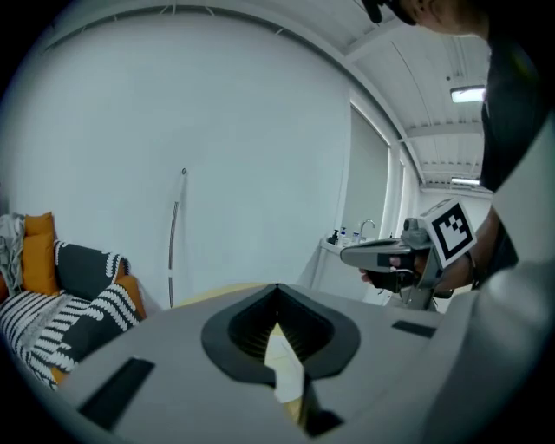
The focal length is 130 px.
Measured from the camera, the surface at <270, 249> sits behind the surface at <209, 147> by 24.3 centimeters.
The estimated depth of the surface at <285, 233> from the camera is 86.7 centimeters.
Straight-line distance, the surface at <285, 233> to the surface at <336, 119>: 109.7 centimeters.
